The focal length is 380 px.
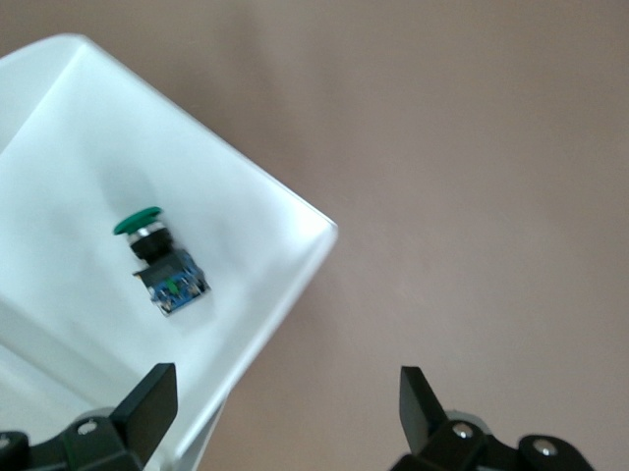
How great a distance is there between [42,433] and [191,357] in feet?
0.412

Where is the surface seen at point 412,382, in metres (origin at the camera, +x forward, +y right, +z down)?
(0.132, 0.033, 0.051)

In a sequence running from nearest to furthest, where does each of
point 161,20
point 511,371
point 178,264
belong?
point 178,264, point 161,20, point 511,371

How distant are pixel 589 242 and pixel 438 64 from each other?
0.238 m

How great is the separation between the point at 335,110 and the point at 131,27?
0.216 m

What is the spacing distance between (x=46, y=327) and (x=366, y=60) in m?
0.380

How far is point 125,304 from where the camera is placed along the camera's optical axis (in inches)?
12.74

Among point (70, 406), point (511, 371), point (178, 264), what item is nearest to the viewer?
point (178, 264)

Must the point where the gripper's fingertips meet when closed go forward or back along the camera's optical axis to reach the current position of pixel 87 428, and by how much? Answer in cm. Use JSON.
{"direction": "back", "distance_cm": 5.9}

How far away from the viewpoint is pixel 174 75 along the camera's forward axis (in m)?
0.372

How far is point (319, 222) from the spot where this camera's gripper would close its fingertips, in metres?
0.182

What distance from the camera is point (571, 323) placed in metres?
0.394

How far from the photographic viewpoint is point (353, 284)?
0.390 m

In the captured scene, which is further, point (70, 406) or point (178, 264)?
point (70, 406)

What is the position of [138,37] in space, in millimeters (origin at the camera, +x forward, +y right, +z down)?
(370, -176, -196)

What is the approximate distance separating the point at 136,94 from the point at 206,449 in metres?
0.353

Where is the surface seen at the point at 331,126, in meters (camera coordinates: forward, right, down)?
(0.375, 0.014, -0.110)

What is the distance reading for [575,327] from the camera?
39.4cm

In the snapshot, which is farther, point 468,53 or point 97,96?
point 468,53

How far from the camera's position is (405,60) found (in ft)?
1.230

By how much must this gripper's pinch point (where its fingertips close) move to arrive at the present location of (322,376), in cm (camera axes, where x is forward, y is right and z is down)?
(23.1, 1.7, 8.5)

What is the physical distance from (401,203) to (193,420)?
274 millimetres

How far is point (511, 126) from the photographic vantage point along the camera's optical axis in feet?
1.243

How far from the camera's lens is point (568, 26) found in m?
0.375

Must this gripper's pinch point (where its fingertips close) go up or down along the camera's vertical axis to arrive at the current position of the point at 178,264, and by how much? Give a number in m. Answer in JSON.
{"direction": "up", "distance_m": 0.039}

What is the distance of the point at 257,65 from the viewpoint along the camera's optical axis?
37.1cm

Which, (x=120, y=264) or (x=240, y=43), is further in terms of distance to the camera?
(x=240, y=43)
